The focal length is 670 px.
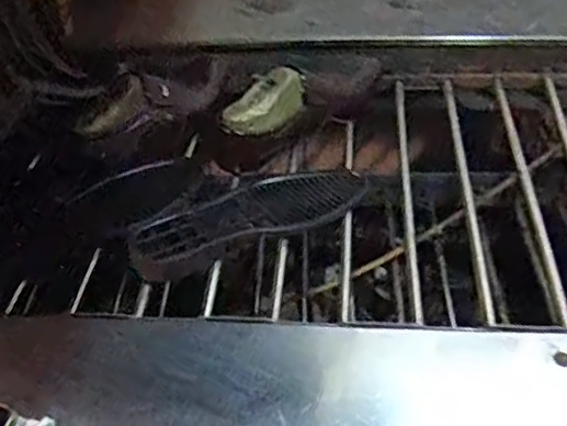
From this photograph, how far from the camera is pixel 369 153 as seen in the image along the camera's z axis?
1042 mm

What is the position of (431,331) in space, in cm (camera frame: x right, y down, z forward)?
(12.2, 9.8, 56.4)

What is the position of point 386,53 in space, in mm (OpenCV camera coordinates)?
(141, -219, 933)

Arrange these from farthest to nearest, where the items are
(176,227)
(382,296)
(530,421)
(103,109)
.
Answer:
(382,296), (103,109), (176,227), (530,421)

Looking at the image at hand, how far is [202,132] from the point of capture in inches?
32.07

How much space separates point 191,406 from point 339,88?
1.904ft

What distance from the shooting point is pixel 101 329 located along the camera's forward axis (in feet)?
1.93

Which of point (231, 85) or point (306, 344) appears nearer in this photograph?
point (306, 344)

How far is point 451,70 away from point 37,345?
0.64 metres

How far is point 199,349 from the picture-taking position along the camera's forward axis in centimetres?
56.0

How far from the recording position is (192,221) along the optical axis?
711mm

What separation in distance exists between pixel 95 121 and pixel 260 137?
196 mm

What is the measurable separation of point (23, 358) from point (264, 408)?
210mm

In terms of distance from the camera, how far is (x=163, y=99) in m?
0.80

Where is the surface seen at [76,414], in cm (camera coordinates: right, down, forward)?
(-15.8, 15.3, 50.6)

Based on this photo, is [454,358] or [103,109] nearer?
[454,358]

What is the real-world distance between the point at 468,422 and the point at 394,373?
0.210 feet

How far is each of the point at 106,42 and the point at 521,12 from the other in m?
0.59

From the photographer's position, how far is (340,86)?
972 millimetres

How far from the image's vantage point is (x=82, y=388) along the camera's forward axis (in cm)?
52.6

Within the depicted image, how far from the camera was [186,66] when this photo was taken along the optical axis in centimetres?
95.0

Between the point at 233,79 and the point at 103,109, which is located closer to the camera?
the point at 103,109

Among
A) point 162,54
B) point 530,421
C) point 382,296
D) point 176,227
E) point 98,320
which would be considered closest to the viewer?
point 530,421
